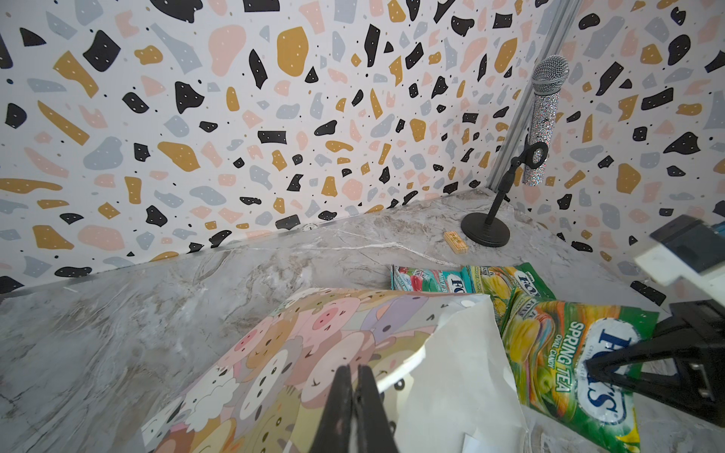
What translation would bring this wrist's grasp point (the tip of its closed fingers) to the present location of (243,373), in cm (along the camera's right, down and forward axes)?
(-10.6, 6.6, 14.3)

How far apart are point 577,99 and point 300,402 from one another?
830 millimetres

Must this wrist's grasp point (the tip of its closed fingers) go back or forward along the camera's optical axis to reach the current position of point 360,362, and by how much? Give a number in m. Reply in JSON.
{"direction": "forward", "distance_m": 0.043}

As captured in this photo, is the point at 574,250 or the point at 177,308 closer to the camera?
the point at 177,308

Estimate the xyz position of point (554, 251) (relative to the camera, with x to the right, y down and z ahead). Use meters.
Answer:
(0.470, 0.025, 0.605)

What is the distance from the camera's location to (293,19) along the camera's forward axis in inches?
15.69

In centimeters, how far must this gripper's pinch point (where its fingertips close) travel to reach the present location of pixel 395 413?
2.0

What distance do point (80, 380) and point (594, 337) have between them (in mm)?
625

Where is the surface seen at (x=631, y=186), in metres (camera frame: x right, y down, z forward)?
(0.602, -0.111, 0.557)

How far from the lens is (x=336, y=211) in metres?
0.658

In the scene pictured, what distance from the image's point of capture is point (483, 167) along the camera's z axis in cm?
78.8

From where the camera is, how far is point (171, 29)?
0.349m

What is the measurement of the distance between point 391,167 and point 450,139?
179mm

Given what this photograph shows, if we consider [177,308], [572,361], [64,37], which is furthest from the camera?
[177,308]

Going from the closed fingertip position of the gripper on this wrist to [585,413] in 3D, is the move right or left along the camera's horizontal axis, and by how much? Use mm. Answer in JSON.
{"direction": "right", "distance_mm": 210}

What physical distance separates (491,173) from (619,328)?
0.672 m

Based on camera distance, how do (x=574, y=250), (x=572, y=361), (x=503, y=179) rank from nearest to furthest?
1. (x=572, y=361)
2. (x=503, y=179)
3. (x=574, y=250)

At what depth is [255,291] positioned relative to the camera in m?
0.468

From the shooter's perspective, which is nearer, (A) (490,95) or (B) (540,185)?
(A) (490,95)

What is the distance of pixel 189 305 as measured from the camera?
0.437 m

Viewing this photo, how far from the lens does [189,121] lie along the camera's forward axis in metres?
0.417

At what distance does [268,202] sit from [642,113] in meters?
0.802

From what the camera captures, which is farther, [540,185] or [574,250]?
[540,185]

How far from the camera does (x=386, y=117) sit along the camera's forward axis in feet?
1.848

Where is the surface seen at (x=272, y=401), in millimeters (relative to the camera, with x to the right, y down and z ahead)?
(-57, 101, 169)

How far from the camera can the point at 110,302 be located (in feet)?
1.418

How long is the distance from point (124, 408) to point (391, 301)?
38.8 cm
